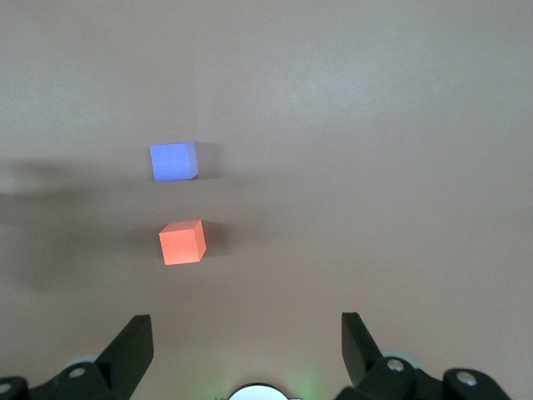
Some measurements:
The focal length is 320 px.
The side offset from the fingertips to the orange block at <181, 239> works out to 13.5 cm left.
To reach the blue block at <175, 162>, the hand has to go left.
The remaining forward travel before the fingers are even with the blue block at <175, 162> is 37.1 cm.
For the fingers to point right at the blue block at <175, 162>, the wrist-cam view says move up.
The axial distance from the jaws to the orange block at <181, 239> is 39.0 cm.
